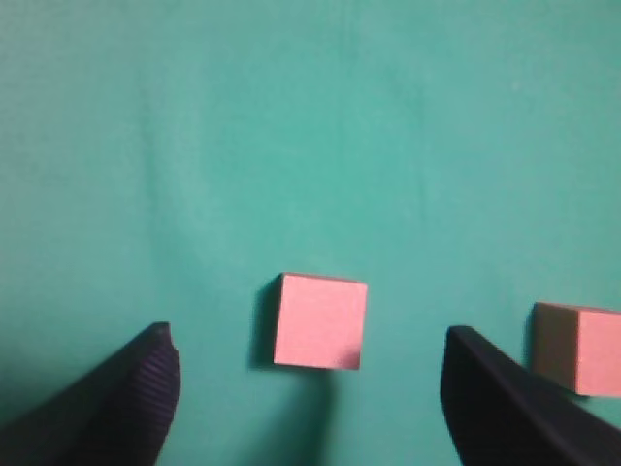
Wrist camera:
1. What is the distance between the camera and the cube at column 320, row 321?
In this image, the depth of the cube at column 320, row 321 is roughly 15.8cm.
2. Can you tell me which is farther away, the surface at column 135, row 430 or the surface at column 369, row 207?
Of the pair the surface at column 135, row 430 and the surface at column 369, row 207, the one farther out is the surface at column 369, row 207.
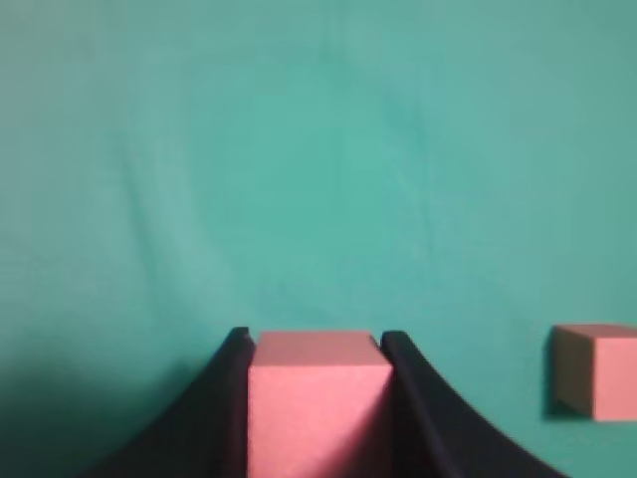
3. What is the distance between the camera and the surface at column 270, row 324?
In this image, the depth of the surface at column 270, row 324 is roughly 20.0cm.
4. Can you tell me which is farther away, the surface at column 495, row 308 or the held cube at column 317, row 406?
Of the pair the surface at column 495, row 308 and the held cube at column 317, row 406, the one farther out is the surface at column 495, row 308.
